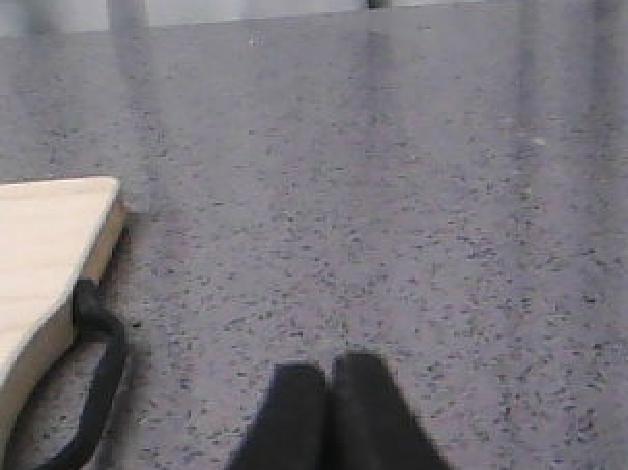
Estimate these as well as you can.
**Question:** Work out how far the black strap handle at (x=100, y=398) is from pixel (x=622, y=353). (Unit: cm) Number only.
**Answer:** 15

**Question:** Depth to pixel (x=622, y=353), please. (Unit: cm) Number only.
**Answer:** 30

**Question:** What distance is there between pixel (x=374, y=415) and pixel (x=403, y=297), in cm? Number only.
**Answer:** 24

